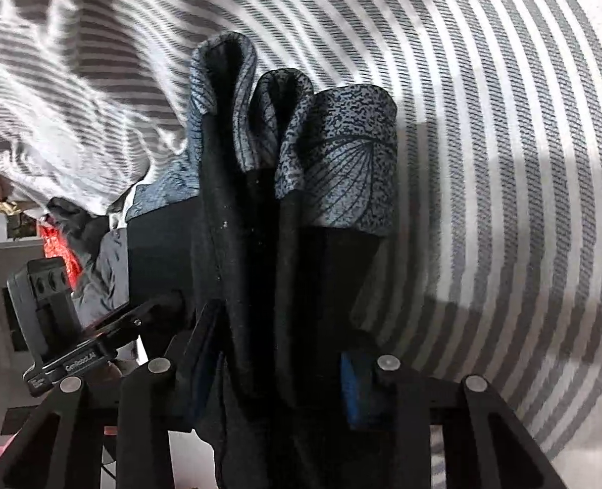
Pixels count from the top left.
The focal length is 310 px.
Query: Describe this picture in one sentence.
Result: Two black grippers are at a folded black cloth with a patterned grey-blue band, over grey and white striped fabric.
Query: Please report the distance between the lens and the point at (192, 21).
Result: approx. 15.3 cm
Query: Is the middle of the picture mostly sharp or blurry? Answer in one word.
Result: Sharp
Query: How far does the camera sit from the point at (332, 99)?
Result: approx. 9.5 cm
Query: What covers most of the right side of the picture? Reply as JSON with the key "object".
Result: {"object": "striped fabric"}
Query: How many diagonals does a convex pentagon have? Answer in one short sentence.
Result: A convex pentagon has five diagonals.
